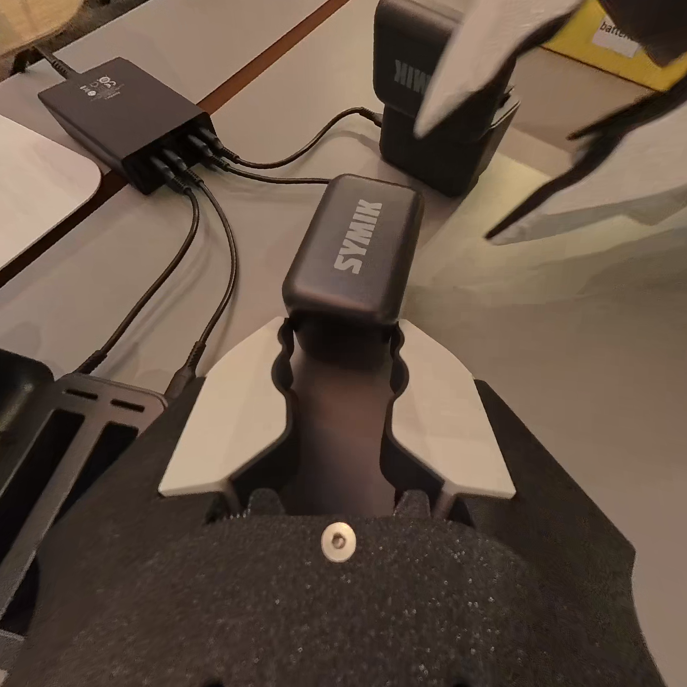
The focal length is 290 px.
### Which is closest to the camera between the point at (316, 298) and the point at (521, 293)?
the point at (316, 298)

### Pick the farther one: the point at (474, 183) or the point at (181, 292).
the point at (474, 183)

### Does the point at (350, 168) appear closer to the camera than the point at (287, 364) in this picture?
no

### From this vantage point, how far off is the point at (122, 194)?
20.3 centimeters

